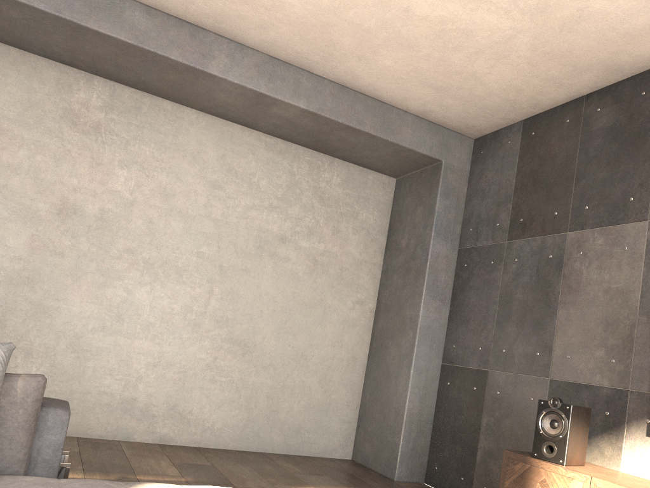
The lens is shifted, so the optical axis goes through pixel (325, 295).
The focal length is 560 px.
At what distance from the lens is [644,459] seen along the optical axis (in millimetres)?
3106

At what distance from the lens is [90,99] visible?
4.34m

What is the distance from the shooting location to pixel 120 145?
443 centimetres

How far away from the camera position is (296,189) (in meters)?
5.09

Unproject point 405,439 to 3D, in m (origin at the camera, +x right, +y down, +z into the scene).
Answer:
(0.67, 1.19, 4.66)

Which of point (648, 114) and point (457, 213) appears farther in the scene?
point (457, 213)

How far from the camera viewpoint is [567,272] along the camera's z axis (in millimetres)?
3835

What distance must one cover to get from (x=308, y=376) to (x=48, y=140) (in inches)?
112

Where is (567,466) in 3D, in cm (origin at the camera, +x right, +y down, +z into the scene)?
(130, 92, 302)

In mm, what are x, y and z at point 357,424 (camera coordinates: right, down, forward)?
(309, 1215, 5299)

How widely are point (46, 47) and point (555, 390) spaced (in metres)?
4.29

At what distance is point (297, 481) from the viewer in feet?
13.2

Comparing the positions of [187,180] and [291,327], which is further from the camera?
[291,327]

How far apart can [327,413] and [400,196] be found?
7.17 ft

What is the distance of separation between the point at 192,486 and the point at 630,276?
2.82 m

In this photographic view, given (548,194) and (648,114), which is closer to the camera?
(648,114)

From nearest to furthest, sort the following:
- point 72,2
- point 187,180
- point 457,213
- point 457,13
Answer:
1. point 457,13
2. point 72,2
3. point 187,180
4. point 457,213

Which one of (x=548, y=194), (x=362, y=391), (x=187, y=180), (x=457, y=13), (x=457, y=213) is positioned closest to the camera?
(x=457, y=13)

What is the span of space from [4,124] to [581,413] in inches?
170

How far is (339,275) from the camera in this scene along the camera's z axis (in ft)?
17.3

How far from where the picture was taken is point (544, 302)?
3961 mm

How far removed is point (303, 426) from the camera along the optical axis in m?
5.06

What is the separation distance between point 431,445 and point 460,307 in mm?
1192
